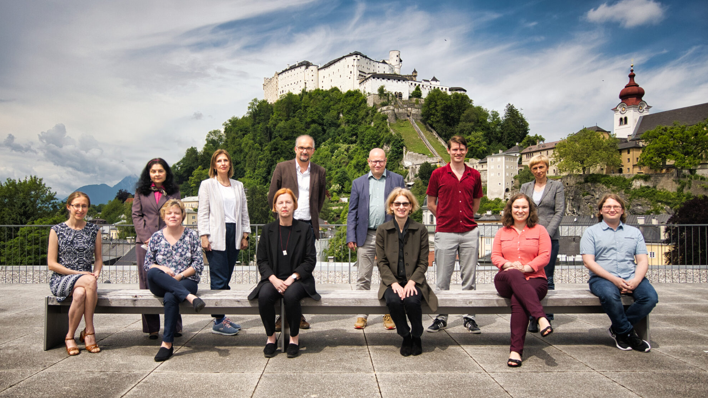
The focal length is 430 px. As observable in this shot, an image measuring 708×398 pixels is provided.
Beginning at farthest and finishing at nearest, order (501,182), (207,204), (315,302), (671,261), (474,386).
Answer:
(501,182) → (671,261) → (207,204) → (315,302) → (474,386)

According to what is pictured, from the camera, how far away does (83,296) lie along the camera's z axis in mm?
3530

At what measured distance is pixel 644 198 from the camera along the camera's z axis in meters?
53.5

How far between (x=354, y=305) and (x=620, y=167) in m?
71.1

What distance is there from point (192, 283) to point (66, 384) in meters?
1.14

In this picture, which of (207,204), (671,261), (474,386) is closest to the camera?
(474,386)

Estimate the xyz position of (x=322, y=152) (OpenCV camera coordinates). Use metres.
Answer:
(-5.91, -8.66, 79.81)

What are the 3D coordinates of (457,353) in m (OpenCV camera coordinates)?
(0.85, 1.27, 3.52)

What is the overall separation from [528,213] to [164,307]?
317 centimetres

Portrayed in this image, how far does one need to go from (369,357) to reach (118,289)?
2450 mm

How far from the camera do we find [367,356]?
341cm

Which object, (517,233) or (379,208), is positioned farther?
(379,208)

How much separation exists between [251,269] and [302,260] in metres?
6.24

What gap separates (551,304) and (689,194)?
6011 cm

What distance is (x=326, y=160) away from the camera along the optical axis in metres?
77.9

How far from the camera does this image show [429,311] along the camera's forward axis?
3664 mm

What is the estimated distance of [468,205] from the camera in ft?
14.4

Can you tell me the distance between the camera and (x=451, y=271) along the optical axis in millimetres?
4407

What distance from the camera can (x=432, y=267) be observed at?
9.63 metres

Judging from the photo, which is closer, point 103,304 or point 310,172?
point 103,304

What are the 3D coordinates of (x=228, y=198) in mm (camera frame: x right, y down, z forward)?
(-1278, -6, 4355)

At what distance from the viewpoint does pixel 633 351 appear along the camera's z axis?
141 inches

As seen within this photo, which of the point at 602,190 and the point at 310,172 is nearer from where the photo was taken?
the point at 310,172
